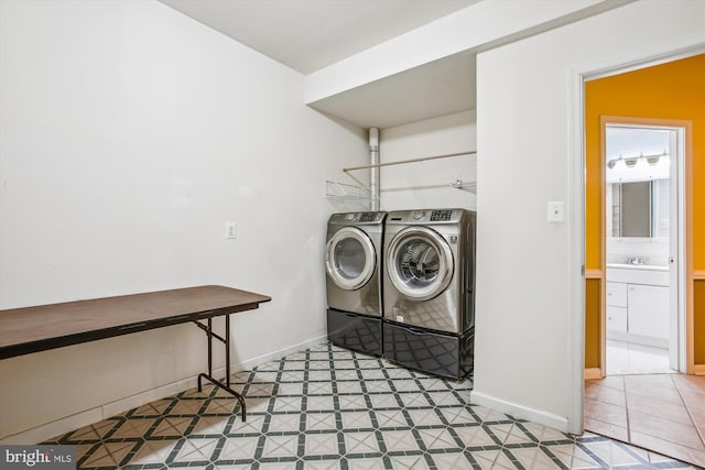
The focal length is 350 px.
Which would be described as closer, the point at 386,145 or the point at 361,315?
the point at 361,315

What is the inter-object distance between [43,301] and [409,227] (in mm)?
2147

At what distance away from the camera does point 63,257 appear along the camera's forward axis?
175 cm

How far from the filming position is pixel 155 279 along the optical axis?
2088 millimetres

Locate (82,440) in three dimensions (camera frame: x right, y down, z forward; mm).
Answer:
(-1331, 1014, 1698)

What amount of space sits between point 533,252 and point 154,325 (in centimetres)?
193

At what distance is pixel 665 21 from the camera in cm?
159

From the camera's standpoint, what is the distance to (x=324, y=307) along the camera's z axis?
325 cm

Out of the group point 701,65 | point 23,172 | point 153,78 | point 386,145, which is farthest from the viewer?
point 386,145

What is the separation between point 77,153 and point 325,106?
1.91 metres

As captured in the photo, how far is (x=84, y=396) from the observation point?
1.82 metres

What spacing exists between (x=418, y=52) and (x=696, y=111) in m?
2.20

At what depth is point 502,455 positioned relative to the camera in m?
1.62

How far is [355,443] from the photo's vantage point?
1702mm

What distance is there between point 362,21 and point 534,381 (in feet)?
7.99

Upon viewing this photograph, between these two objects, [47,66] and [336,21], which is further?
[336,21]

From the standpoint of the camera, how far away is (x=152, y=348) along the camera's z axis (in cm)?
209

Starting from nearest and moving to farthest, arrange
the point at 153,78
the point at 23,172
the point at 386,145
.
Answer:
the point at 23,172
the point at 153,78
the point at 386,145

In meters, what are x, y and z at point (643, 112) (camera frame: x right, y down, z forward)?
(2.19, -0.92, 2.60)

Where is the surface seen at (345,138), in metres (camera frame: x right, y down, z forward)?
(-0.07, -0.97, 3.47)

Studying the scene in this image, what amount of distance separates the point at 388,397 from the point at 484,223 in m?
1.23

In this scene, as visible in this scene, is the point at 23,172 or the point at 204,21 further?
the point at 204,21

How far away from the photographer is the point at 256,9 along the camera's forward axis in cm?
216
